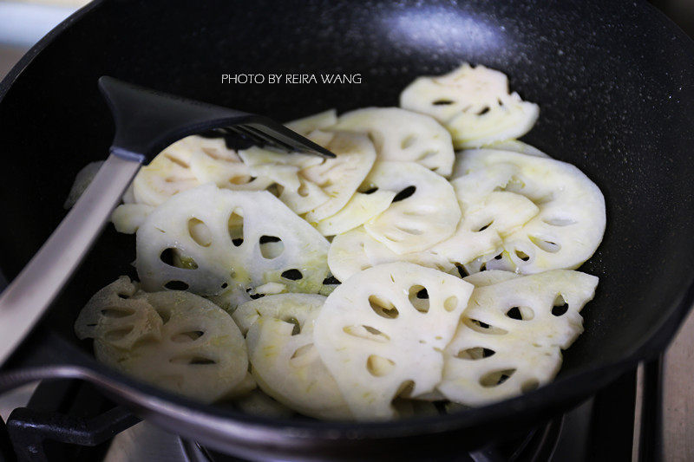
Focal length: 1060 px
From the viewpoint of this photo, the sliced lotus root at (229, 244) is 16 inches away.
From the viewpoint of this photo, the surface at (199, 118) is 15 inches away.
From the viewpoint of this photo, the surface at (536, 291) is 15 inches away.
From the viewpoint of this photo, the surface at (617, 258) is 16 inches away.
